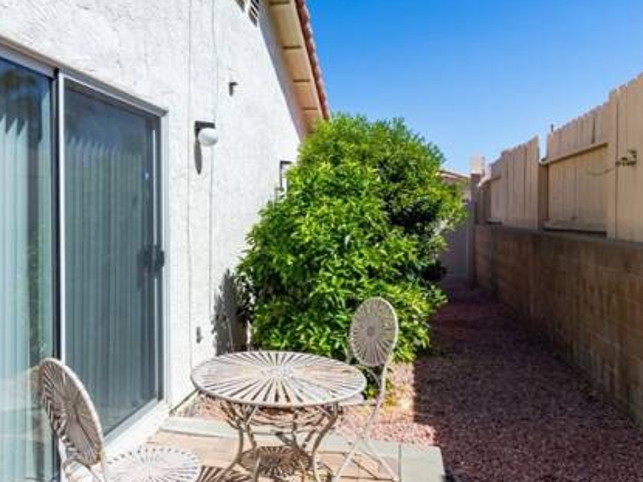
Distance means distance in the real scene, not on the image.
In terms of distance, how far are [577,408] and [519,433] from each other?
1071 millimetres

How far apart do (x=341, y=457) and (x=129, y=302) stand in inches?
82.8

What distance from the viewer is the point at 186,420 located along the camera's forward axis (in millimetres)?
5355

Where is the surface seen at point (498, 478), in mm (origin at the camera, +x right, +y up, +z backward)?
(1336, -1845, -4967)

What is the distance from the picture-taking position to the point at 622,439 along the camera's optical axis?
19.2ft

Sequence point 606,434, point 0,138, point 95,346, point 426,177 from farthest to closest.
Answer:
point 426,177, point 606,434, point 95,346, point 0,138

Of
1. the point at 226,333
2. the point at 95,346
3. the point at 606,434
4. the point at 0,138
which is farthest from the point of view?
the point at 226,333

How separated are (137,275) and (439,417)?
3.41m

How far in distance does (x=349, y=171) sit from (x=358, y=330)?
2927 mm

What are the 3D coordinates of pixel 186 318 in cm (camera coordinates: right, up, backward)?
(-135, -76, -568)

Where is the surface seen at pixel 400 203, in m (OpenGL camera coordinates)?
(1.11, 0.56, -8.89)

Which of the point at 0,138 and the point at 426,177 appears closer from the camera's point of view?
the point at 0,138

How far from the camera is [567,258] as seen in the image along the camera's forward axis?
27.3 feet

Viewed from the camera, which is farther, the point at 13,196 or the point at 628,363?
the point at 628,363

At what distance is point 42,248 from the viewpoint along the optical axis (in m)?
3.43

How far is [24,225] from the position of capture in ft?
10.7

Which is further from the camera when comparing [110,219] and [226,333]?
[226,333]

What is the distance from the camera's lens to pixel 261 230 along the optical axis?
274 inches

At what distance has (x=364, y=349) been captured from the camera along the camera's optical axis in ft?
15.9

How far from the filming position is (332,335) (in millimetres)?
6275

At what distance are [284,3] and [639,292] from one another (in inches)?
265

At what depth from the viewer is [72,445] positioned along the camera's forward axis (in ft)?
8.51

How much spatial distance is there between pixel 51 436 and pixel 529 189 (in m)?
10.0
